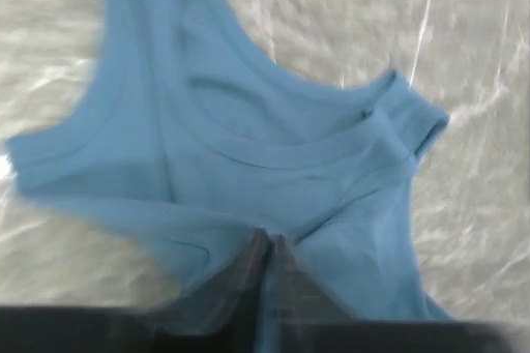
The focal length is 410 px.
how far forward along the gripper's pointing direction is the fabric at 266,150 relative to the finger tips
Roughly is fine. 15 cm
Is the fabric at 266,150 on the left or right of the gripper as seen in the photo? left
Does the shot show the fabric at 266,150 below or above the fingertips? above
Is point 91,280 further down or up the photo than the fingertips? down
